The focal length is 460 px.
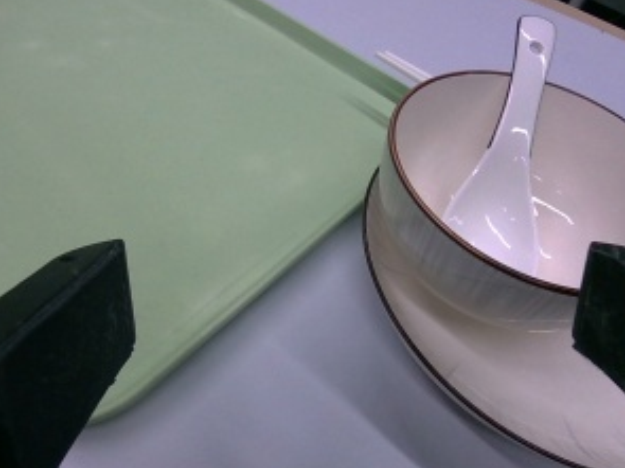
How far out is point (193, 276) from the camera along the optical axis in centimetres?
20.0

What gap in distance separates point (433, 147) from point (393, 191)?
0.194ft

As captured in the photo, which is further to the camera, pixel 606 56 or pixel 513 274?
pixel 606 56

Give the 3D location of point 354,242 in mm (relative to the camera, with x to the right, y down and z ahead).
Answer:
(21, 4, 226)

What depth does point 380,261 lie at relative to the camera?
187 mm

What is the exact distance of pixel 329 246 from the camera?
0.729ft

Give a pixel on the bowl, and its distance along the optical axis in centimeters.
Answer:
(456, 250), 14.3 centimeters

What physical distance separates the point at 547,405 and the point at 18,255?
0.22 meters

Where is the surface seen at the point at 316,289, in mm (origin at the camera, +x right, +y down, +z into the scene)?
(2, 25, 207)

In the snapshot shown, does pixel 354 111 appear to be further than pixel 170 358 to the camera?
Yes

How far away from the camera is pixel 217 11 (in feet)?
1.10

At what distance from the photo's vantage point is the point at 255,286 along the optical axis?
0.640 ft

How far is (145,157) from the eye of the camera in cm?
23.8

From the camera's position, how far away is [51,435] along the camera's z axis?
0.215 ft

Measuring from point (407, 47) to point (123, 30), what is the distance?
0.668 feet

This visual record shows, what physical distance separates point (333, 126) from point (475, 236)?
0.380 ft

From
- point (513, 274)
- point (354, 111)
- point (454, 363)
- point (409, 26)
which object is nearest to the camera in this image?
point (513, 274)

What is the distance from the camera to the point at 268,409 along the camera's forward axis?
0.17m
